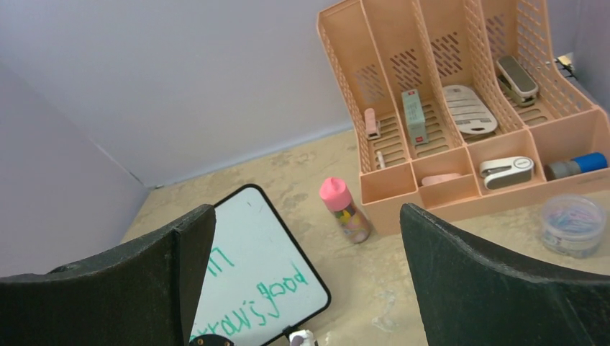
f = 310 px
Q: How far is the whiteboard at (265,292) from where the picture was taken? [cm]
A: 44.3
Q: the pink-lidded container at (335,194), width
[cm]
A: 3.5
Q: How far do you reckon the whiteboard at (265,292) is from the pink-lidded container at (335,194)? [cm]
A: 17.0
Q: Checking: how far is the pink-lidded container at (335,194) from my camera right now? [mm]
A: 450
